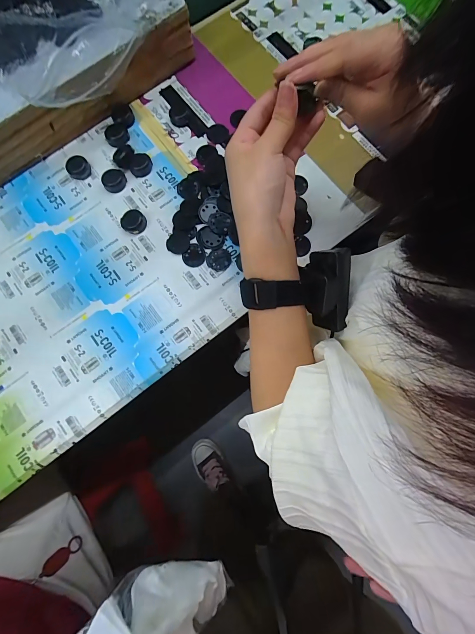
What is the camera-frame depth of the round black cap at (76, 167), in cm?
39.2
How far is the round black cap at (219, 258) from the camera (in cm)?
36.8
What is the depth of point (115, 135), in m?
0.392
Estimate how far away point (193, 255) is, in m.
0.369
